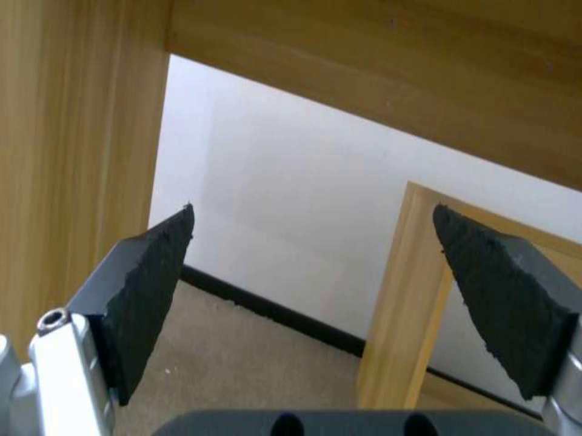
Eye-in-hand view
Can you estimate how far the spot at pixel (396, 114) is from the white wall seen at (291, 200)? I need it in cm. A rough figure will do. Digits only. 43
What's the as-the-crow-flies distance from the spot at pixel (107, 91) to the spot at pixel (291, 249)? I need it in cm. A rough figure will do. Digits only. 62
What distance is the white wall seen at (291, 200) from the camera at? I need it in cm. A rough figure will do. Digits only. 97
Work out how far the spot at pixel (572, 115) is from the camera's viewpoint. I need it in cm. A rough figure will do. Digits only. 56
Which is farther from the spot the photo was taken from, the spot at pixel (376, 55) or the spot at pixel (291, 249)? spot at pixel (291, 249)
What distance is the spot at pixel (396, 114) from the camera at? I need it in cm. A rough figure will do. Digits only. 62
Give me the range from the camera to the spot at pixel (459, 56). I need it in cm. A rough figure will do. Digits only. 58
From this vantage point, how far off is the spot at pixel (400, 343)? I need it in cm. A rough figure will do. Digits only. 56
